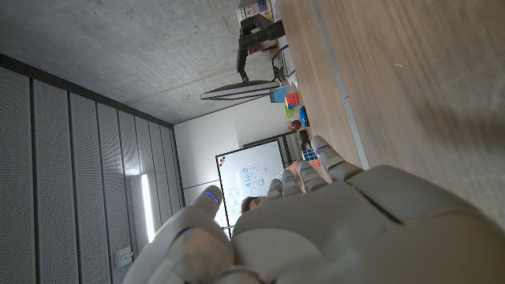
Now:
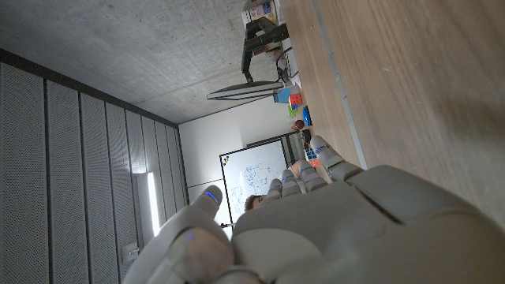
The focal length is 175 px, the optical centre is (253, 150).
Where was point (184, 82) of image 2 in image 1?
[178, 81]
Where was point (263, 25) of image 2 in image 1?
[259, 23]
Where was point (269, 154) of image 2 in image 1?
[266, 154]
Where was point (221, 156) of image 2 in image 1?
[217, 157]
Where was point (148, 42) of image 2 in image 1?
[140, 40]
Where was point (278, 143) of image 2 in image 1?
[275, 143]
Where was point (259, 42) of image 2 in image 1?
[254, 39]
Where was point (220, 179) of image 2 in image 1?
[217, 180]
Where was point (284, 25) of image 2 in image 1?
[280, 22]
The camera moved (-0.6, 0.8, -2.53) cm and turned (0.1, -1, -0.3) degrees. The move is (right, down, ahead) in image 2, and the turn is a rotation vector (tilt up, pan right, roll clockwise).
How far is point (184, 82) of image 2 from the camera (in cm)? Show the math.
In image 1: (178, 81)
Lens distortion: small, but non-square pixels can throw off triangulation
Depth ~ 169.3 cm
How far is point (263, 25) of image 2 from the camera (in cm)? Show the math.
In image 1: (259, 23)
Lens distortion: small, but non-square pixels can throw off triangulation
Depth ~ 75.5 cm
